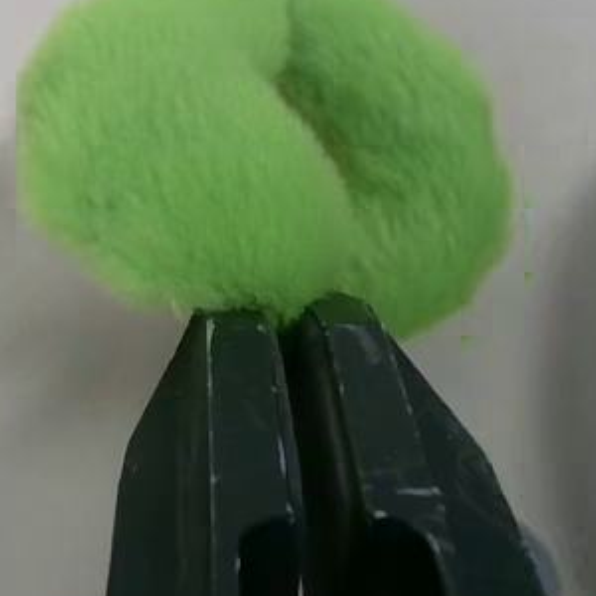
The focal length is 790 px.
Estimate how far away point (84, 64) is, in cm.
9.6
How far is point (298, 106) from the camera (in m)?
0.108
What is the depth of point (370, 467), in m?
0.064
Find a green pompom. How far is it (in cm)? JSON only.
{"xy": [249, 136], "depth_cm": 9.1}
